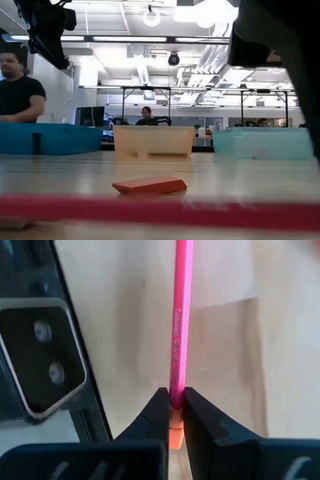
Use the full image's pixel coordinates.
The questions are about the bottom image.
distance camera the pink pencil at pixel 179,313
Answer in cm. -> 9.3 centimetres
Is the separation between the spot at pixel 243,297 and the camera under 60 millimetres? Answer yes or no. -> no
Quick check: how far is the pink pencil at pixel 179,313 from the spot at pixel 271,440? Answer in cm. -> 6.7 centimetres
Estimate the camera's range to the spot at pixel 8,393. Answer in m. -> 0.071 metres
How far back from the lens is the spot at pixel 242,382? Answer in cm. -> 12.0 centimetres
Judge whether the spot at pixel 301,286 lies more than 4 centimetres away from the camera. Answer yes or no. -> yes
